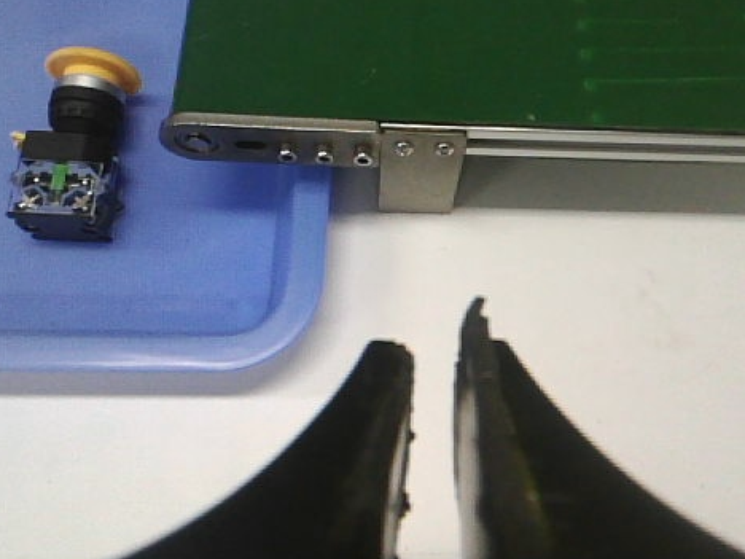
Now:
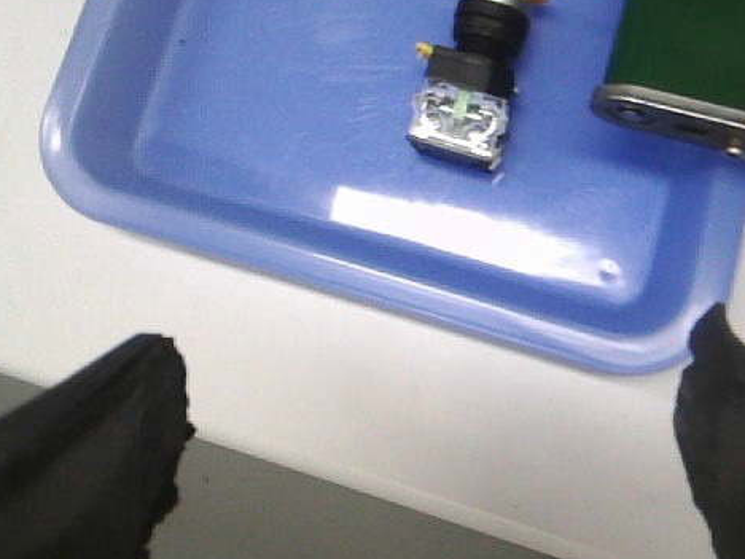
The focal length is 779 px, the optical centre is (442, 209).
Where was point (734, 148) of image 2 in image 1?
[285, 151]
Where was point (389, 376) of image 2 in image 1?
[22, 455]
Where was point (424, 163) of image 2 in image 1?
[41, 246]
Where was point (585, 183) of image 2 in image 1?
[200, 232]
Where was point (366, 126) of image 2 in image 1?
out of view
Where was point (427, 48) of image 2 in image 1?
[21, 135]
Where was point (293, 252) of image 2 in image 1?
out of view
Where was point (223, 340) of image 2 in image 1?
out of view
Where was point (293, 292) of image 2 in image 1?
out of view
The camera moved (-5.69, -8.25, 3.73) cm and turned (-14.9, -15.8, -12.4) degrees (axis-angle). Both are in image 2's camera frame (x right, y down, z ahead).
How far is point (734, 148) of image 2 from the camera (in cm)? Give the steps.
Match in image 1: (285, 151)
Lens distortion: small
Without the rotation = (285, 151) rotated by (14.9, 15.8, 12.4) degrees = (538, -70)
Shift in y = -70 - 148 = -218 px
Pixels from centre = -70 - 209 = -279 px
Depth = (focal length × move down - pixels from centre × move ahead) / shift = (779 × (-8.25) - (-279) × 3.73) / (-218) = (-6426.75 - (-1040.67)) / (-218) = -5386.08 / (-218) = 24.7 cm
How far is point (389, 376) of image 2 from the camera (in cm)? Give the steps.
Match in image 1: (22, 455)
Lens distortion: small
Without the rotation = (22, 455) rotated by (14.9, 15.8, 12.4) degrees = (261, 171)
Shift in y = 171 - 376 = -205 px
Pixels from centre = 171 - 209 = -38 px
Depth = (focal length × move down - pixels from centre × move ahead) / shift = (779 × (-8.25) - (-38) × 3.73) / (-205) = (-6426.75 - (-141.74)) / (-205) = -6285.01 / (-205) = 30.7 cm
